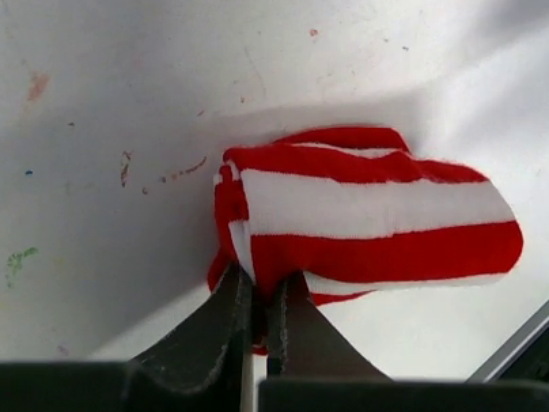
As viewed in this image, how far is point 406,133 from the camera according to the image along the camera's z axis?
18.7cm

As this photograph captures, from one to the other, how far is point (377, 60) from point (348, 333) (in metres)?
0.109

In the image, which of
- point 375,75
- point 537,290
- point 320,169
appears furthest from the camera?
point 537,290

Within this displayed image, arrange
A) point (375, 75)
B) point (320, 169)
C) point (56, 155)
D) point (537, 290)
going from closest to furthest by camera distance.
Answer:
point (56, 155) < point (320, 169) < point (375, 75) < point (537, 290)

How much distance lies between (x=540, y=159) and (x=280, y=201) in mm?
184

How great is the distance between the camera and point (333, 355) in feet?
0.268

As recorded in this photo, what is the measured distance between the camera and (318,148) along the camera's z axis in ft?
0.476

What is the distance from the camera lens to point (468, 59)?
19.2 centimetres

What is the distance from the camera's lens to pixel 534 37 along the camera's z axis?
0.698 ft

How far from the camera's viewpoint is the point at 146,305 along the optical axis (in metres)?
0.148

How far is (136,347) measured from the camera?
15.1 cm

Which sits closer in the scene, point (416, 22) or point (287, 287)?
point (287, 287)

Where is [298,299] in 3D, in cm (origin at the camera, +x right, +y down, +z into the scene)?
(0.5, 1.9, 10.9)

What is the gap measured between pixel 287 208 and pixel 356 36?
61 mm

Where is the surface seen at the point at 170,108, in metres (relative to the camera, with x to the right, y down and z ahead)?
(-0.025, -0.024, 0.129)

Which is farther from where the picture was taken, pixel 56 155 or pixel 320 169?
pixel 320 169

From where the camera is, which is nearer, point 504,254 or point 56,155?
point 56,155

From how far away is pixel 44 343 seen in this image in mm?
133

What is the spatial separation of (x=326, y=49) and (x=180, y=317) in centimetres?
8.8

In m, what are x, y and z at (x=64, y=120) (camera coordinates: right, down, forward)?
(-0.045, -0.018, 0.115)

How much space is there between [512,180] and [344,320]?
11.0 cm

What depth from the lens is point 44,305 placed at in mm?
129

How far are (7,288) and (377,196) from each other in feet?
0.302
